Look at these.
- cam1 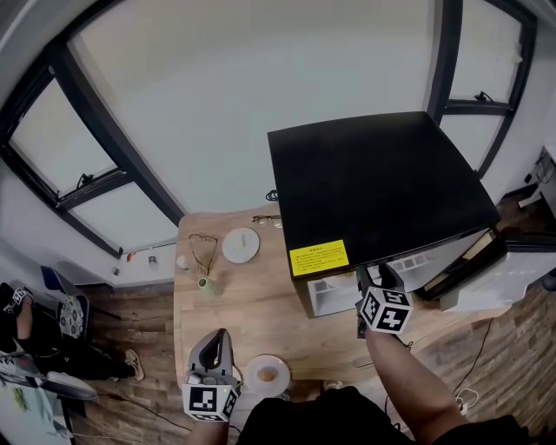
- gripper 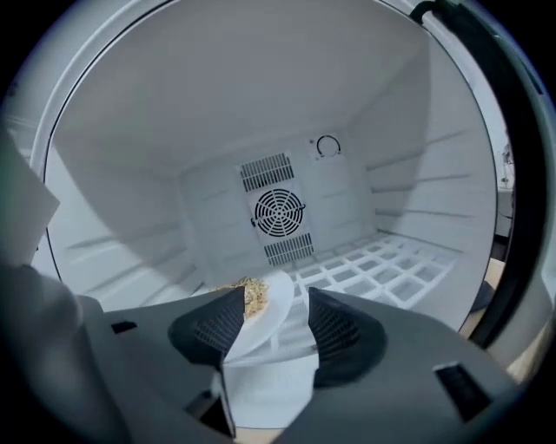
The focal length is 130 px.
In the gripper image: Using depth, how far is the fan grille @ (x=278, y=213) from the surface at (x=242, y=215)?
63 millimetres

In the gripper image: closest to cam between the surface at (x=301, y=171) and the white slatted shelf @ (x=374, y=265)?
The white slatted shelf @ (x=374, y=265)

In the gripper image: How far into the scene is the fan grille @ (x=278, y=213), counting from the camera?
219 millimetres

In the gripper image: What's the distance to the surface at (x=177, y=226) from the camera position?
197 millimetres

